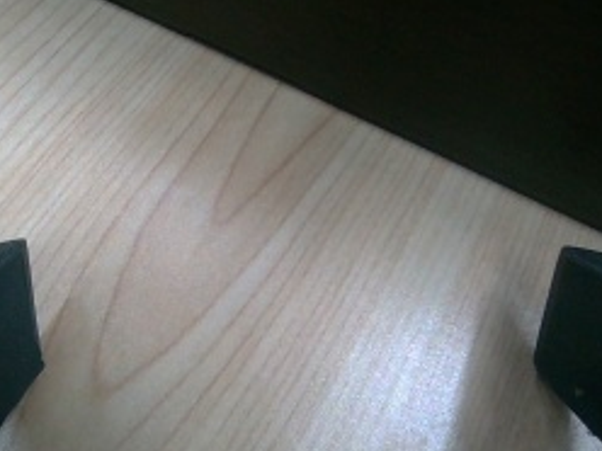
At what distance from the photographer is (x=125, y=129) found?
114mm

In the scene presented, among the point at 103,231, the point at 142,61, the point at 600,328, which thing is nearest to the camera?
the point at 600,328

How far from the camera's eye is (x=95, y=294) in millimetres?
96

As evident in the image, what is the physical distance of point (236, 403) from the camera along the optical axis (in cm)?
9.0

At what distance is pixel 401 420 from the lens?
0.302 feet

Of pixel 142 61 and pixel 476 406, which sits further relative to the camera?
pixel 142 61

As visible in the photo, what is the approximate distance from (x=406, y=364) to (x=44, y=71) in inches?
4.03

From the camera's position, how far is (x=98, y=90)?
0.118 meters

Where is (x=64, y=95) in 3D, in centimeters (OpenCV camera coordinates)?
(-5.4, -3.0, 11.6)

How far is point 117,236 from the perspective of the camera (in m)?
0.102

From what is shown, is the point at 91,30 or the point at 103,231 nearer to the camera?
the point at 103,231

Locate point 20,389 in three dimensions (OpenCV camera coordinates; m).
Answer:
(-0.043, 0.025, 0.075)

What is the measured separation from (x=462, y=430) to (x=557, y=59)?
6.2 cm

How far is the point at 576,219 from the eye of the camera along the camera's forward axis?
114 millimetres

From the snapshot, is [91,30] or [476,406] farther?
[91,30]

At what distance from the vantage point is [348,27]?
0.103 m

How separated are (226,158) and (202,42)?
0.033 metres

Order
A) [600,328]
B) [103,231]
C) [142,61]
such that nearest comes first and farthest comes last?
[600,328], [103,231], [142,61]

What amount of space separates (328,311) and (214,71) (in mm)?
63

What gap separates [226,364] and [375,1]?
0.227 feet

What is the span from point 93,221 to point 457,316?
73mm

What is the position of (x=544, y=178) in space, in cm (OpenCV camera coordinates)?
(4.7, -0.9, 10.8)

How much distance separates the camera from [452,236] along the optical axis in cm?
11.0
